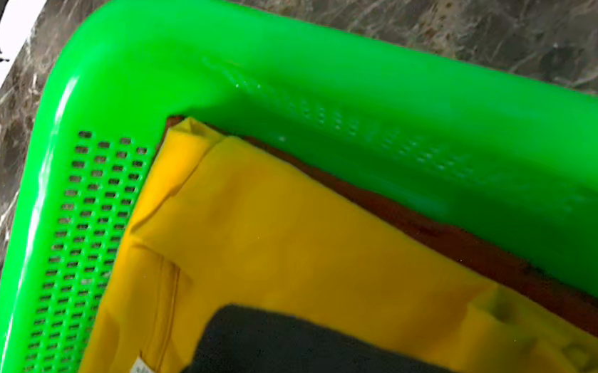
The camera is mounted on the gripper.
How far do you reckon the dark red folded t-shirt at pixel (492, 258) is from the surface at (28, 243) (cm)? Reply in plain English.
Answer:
Around 20.5 centimetres.
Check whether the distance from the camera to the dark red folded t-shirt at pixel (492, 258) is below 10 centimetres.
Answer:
No
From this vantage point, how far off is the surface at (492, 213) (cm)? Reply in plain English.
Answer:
Estimated at 22.9 centimetres.
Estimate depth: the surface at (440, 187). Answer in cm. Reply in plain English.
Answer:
That's 23.4 centimetres.
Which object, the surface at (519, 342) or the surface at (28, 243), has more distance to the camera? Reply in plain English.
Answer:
I'd go with the surface at (28, 243).
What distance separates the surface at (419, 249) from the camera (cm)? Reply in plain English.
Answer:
Depth: 19.7 centimetres.
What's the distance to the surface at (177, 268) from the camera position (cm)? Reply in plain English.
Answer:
Approximately 22.6 centimetres.
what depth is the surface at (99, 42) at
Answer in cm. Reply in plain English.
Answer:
19.1 centimetres or so.
